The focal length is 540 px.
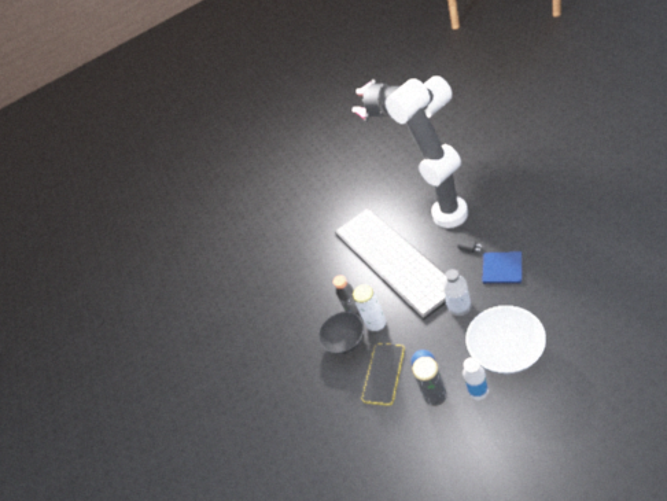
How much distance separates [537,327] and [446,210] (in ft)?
1.45

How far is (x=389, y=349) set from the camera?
4.348ft

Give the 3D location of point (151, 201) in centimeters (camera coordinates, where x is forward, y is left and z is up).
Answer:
(208.0, 68.5, 18.5)

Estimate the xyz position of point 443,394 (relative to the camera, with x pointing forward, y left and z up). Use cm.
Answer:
(118.2, -24.3, -31.7)

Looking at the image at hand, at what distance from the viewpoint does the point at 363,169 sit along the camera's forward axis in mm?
1815

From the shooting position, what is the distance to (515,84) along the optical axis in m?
1.86

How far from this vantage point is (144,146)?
7.764 ft

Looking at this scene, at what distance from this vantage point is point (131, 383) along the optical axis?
4.998 feet

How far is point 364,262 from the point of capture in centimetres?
154.5

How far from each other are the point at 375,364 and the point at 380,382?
51 mm

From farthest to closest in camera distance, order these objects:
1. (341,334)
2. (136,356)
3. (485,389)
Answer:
(136,356)
(341,334)
(485,389)

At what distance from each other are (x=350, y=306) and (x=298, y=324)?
0.556 feet

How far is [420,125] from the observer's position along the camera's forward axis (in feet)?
4.41

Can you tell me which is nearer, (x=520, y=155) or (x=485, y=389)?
(x=485, y=389)

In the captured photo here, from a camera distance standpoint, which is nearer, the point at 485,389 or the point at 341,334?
the point at 485,389

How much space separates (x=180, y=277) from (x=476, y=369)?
3.364 feet

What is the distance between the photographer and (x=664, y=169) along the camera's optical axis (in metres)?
1.43
